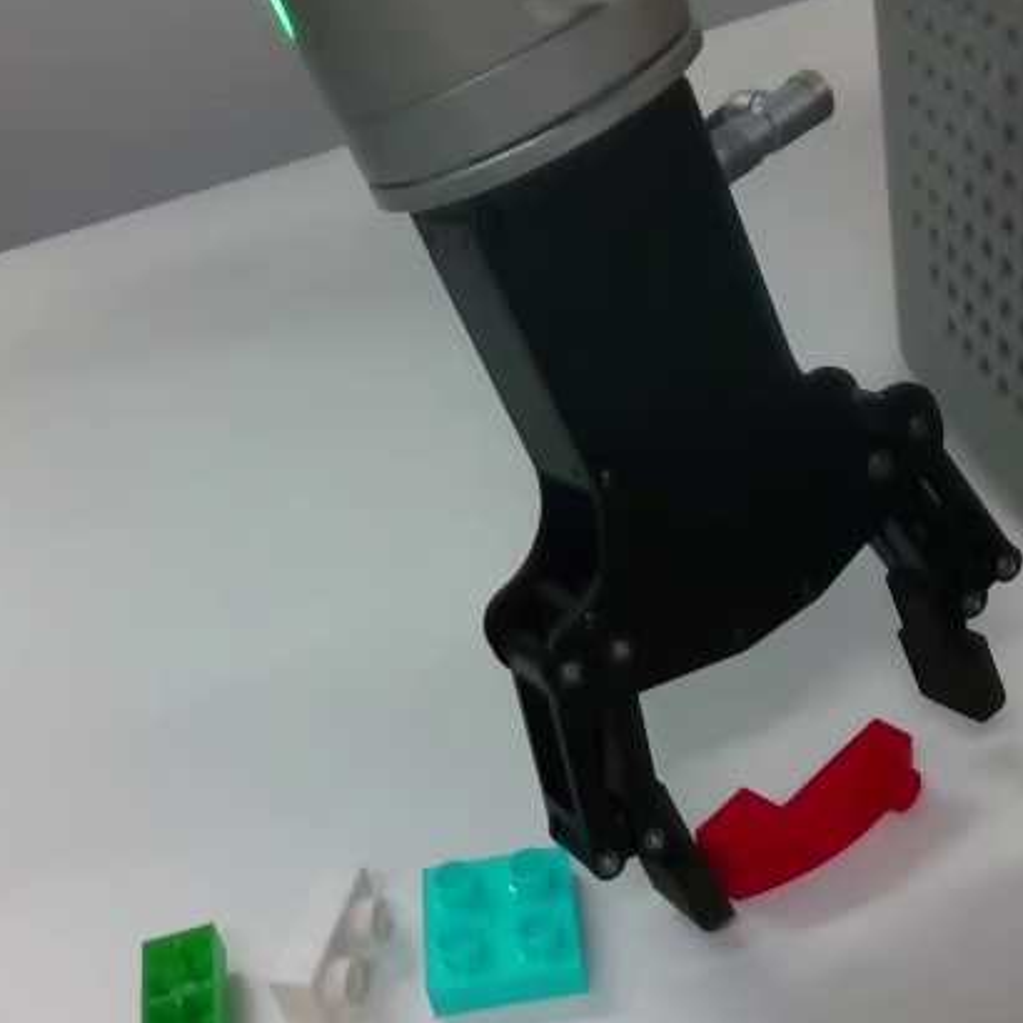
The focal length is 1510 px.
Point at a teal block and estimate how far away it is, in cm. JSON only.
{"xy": [505, 944], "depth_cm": 30.5}
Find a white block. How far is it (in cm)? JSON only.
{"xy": [325, 964], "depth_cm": 30.4}
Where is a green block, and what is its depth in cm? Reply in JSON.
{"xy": [188, 1014], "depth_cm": 30.7}
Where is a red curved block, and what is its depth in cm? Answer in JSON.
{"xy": [764, 844], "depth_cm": 30.5}
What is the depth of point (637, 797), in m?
0.269
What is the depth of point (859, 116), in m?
0.583
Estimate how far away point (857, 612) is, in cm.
37.1
